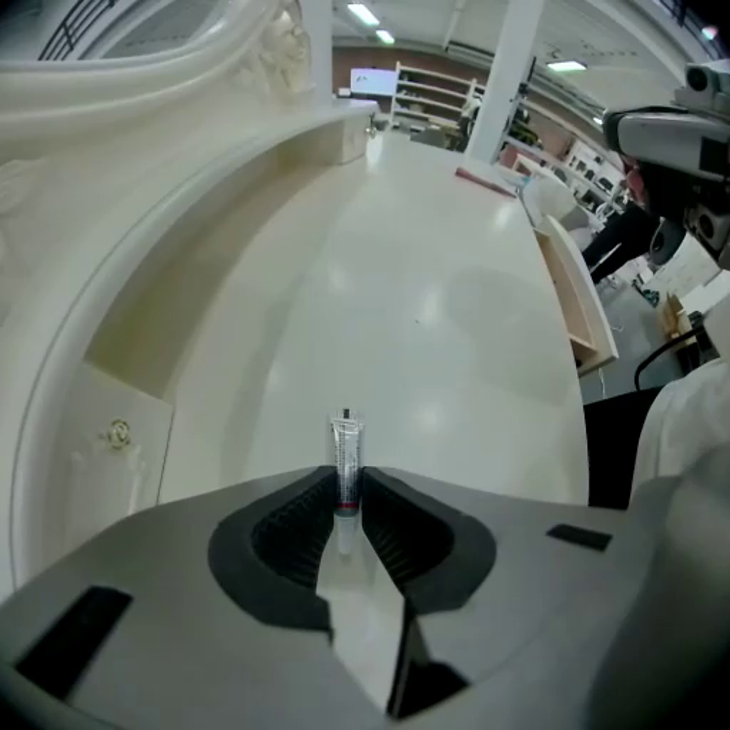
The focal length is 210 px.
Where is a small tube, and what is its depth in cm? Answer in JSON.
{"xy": [347, 429], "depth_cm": 10.9}
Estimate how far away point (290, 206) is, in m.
0.22
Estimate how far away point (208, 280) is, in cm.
16.6
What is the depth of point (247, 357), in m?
0.14
